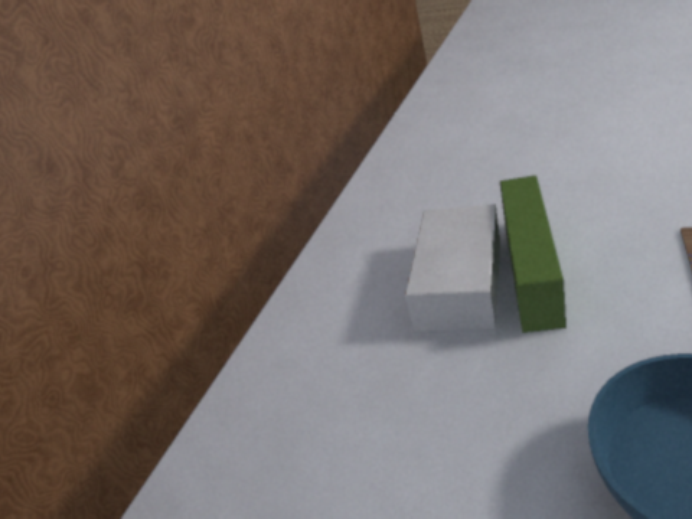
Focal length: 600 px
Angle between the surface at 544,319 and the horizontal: 90°
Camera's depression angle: 36°
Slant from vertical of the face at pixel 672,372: 13°
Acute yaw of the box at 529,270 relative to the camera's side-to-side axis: 83°
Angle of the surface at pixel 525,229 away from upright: 90°
